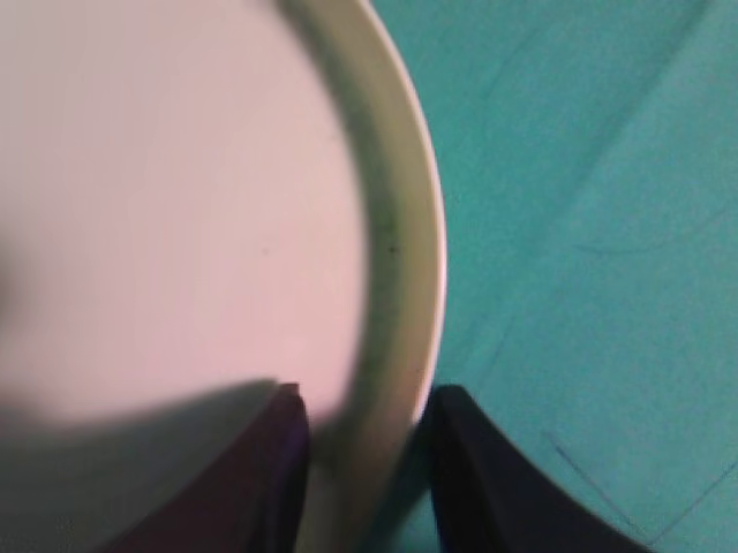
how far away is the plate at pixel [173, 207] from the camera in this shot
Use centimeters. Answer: Maybe 10.8 centimeters.
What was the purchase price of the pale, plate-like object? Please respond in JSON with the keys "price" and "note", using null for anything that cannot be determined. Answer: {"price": null, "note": "The price cannot be determined from the photo."}
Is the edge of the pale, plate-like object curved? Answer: Yes, the edge of the pale, plate-like object is curved.
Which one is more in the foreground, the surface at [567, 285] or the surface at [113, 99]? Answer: That's the surface at [113, 99].
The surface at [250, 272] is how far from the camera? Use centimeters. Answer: I'd estimate 11.0 centimeters.
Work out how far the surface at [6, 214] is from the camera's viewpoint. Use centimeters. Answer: Maybe 10.1 centimeters.
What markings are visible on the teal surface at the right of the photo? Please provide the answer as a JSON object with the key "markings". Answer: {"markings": "thin dark lines or creases"}
